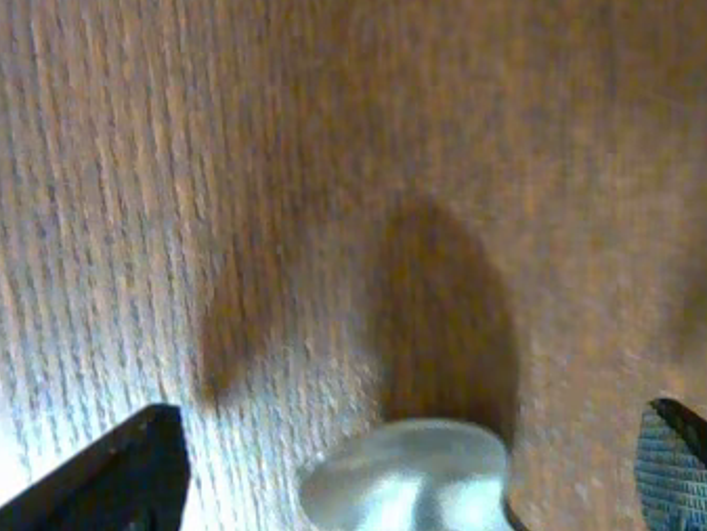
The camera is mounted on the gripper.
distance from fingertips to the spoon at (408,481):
2 centimeters
